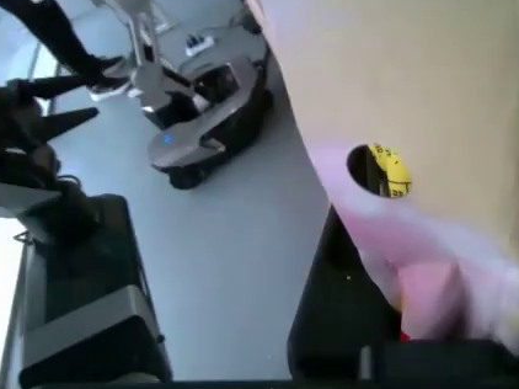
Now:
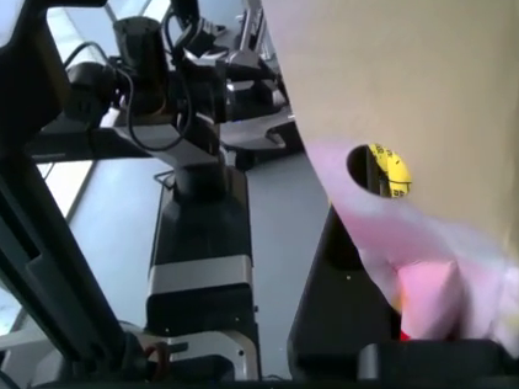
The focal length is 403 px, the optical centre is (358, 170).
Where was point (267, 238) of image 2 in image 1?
[223, 252]
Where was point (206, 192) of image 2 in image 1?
[73, 232]
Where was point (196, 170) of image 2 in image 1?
[45, 212]
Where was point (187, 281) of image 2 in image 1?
[66, 337]
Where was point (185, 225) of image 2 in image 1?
[56, 277]
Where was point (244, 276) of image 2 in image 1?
[133, 308]
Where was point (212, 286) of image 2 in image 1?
[97, 332]
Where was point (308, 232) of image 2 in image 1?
[262, 232]
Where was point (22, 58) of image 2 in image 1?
out of view
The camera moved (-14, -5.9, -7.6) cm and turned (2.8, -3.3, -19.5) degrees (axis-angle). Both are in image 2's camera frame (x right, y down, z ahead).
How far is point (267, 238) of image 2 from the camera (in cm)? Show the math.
In image 1: (223, 252)
Lens distortion: small
With the camera's turn undone = (223, 252) rotated by (-2.8, 3.3, 19.5) degrees = (224, 225)
Disparity in x = 224 - 267 = -43 px
Pixels from centre = 224 - 358 = -134 px
Depth = (focal length * move right - pixels from centre * move ahead) / disparity = (403 * (-14) - (-134) * (-7.6)) / (-43) = (-5642 - 1018.4) / (-43) = -6660.4 / (-43) = 154.9 cm
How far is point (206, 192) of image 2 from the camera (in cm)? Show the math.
In image 1: (73, 232)
Lens distortion: small
With the camera's turn undone = (73, 232) rotated by (-2.8, 3.3, 19.5) degrees = (98, 157)
Disparity in x = 98 - 206 = -108 px
Pixels from centre = 98 - 358 = -260 px
Depth = (focal length * move right - pixels from centre * move ahead) / disparity = (403 * (-14) - (-260) * (-7.6)) / (-108) = (-5642 - 1976) / (-108) = -7618 / (-108) = 70.5 cm
